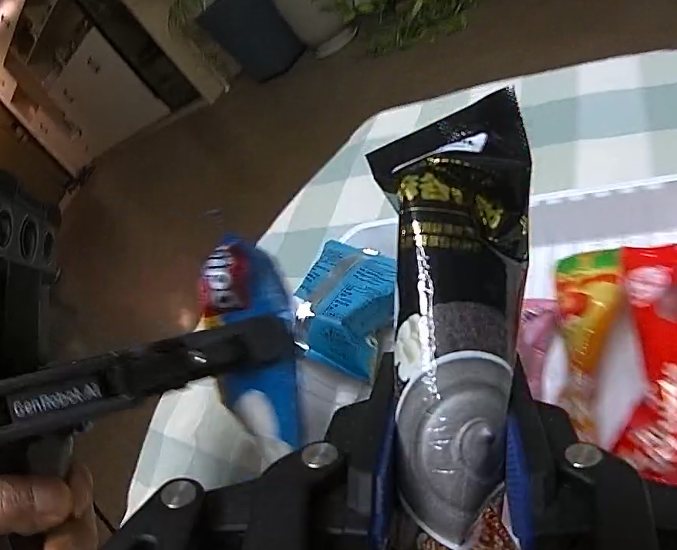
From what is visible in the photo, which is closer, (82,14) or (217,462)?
(217,462)

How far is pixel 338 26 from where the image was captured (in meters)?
2.029

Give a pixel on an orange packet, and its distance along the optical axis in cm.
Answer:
(589,328), 19.0 cm

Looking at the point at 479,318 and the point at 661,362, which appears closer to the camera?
the point at 479,318

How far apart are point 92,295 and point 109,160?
2.231 metres

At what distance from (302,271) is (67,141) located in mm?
5281

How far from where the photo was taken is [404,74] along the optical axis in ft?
5.200

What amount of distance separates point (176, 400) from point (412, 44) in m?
1.699

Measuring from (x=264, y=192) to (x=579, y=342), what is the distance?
1604 mm

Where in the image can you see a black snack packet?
(458, 321)

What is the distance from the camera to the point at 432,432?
8.3 centimetres

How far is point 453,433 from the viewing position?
8.2cm

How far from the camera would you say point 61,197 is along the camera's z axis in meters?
4.677

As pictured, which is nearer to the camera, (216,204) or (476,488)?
(476,488)

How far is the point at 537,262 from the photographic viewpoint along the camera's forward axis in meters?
0.270

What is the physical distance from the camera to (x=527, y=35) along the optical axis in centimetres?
128.5

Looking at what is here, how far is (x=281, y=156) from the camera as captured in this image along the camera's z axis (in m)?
1.792

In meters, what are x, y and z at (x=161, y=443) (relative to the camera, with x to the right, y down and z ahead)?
(-0.167, 0.150, 0.392)

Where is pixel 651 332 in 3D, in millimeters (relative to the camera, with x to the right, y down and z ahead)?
(125, 26, 161)
